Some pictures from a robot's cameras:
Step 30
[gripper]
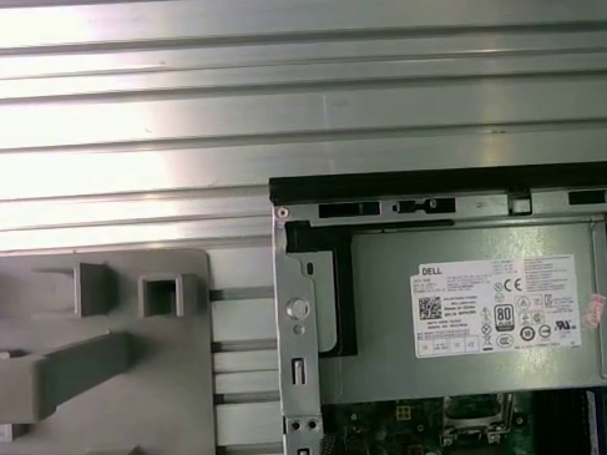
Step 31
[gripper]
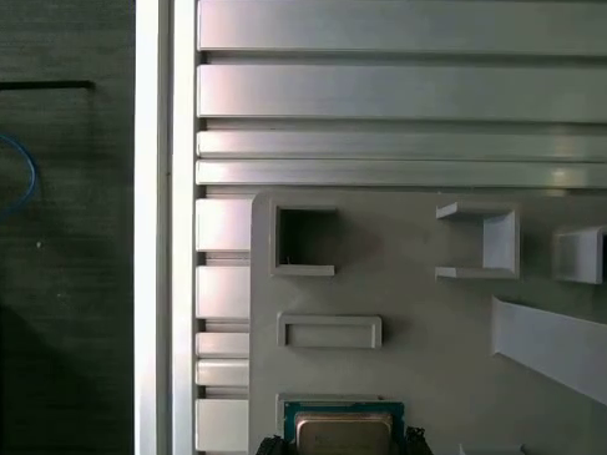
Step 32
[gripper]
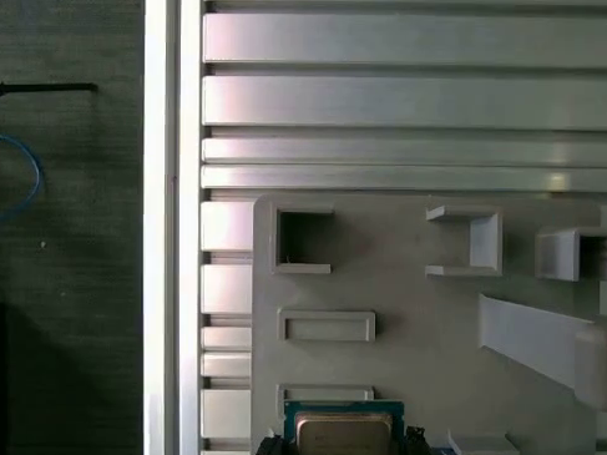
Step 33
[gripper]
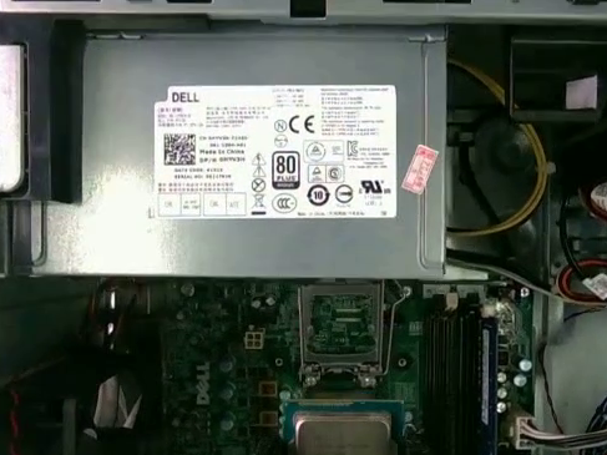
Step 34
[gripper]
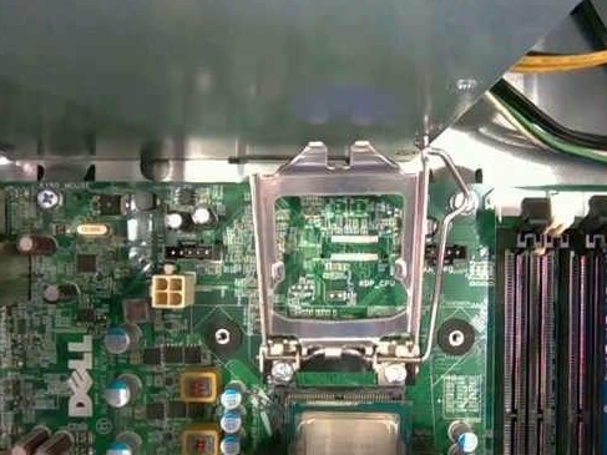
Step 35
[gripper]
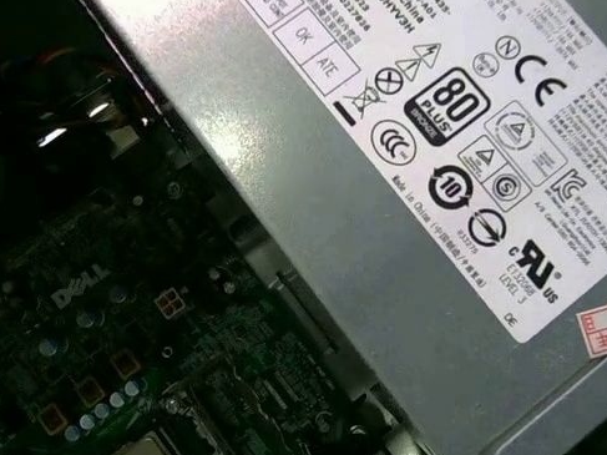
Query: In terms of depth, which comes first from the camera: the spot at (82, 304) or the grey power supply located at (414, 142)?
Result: the grey power supply located at (414, 142)
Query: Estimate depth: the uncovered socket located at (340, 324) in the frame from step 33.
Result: 29.7cm
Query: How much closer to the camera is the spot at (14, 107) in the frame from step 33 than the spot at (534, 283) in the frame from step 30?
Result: 7.3cm
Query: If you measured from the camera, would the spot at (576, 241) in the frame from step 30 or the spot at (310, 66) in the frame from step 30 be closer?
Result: the spot at (576, 241) in the frame from step 30
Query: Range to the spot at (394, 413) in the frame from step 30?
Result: 35.0cm
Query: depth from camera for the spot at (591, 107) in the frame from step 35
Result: 7.9cm
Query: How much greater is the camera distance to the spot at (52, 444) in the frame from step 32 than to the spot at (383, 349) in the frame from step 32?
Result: 83.2cm
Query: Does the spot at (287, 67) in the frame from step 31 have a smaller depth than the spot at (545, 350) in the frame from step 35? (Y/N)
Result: N
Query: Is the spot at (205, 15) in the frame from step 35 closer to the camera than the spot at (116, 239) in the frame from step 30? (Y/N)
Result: Y
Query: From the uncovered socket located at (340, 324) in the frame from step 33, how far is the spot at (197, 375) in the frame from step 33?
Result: 9.3cm
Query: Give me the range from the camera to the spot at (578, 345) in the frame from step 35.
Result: 7.2cm
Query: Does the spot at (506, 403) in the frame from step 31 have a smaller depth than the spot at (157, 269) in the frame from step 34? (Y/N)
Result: N
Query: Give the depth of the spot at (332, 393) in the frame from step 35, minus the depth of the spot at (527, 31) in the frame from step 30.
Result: -19.4cm
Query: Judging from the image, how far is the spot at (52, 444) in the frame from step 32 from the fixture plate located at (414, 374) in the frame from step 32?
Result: 114.3cm
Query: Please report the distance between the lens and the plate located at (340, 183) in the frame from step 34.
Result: 13.6cm
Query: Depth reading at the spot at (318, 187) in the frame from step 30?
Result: 21.6cm
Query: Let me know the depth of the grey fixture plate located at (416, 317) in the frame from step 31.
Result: 28.2cm
